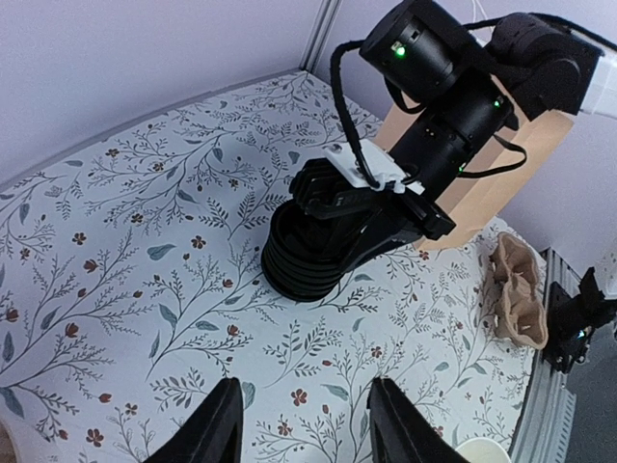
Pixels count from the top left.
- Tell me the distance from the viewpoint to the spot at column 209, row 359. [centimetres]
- Estimated at 28.7 centimetres.
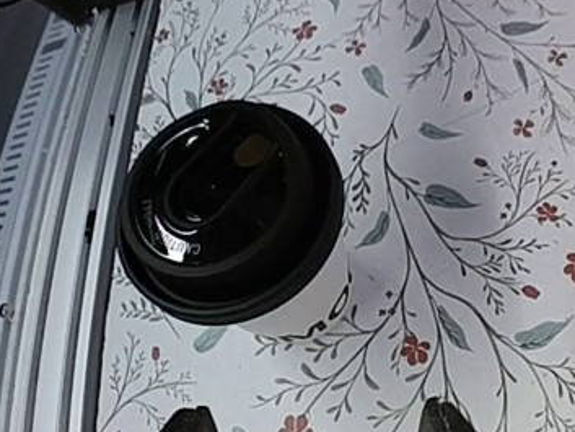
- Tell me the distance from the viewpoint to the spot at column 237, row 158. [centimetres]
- Estimated at 20.2 centimetres.
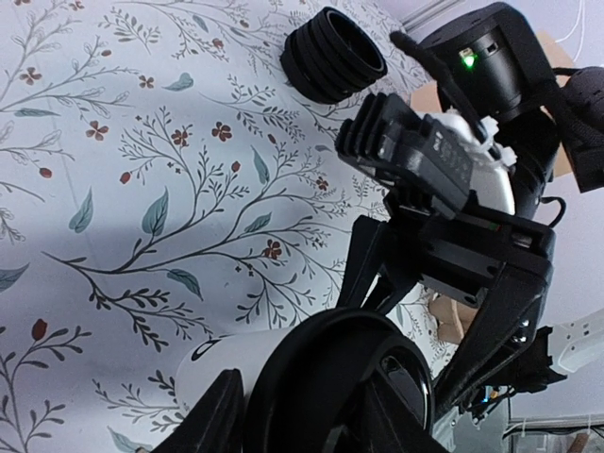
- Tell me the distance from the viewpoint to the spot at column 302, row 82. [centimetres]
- Estimated at 28.6 centimetres.
